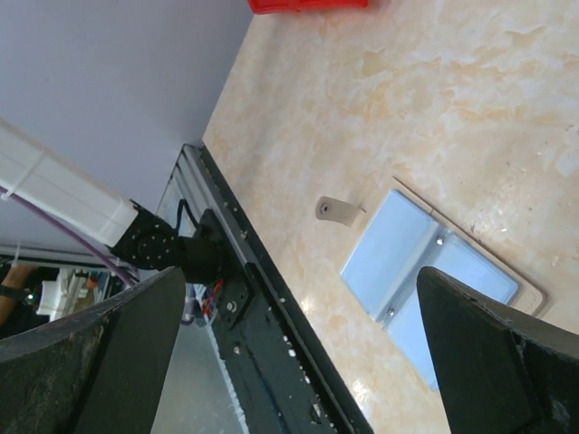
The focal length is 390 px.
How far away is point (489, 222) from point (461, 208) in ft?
0.081

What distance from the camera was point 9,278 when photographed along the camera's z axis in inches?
54.10

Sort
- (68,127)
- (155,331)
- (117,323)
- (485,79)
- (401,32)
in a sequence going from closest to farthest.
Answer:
(117,323) < (155,331) < (485,79) < (401,32) < (68,127)

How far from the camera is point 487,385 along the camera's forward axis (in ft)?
0.294

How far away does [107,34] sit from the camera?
2.032 feet

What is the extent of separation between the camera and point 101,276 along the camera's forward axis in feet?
3.287

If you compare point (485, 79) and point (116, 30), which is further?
point (116, 30)

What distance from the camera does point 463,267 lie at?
266 millimetres

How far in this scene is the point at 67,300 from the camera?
1.323 meters

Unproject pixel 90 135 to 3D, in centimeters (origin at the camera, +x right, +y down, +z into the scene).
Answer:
(-34.3, -14.1, 69.3)

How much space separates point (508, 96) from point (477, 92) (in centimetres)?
2.6

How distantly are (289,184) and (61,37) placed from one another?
428 millimetres

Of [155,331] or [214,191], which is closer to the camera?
[155,331]

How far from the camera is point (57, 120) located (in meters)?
0.659

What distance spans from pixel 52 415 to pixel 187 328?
0.573 metres

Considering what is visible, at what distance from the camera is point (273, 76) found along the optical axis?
546mm

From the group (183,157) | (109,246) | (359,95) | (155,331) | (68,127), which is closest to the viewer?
(155,331)

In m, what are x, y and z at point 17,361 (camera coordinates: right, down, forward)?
(-0.045, 0.024, 0.067)

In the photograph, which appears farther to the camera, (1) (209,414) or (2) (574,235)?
(1) (209,414)

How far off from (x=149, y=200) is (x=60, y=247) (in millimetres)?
191

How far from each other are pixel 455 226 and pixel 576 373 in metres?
0.237

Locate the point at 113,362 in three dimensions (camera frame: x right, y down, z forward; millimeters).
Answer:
(-42, 35, 95)

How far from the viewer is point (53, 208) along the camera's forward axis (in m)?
0.423
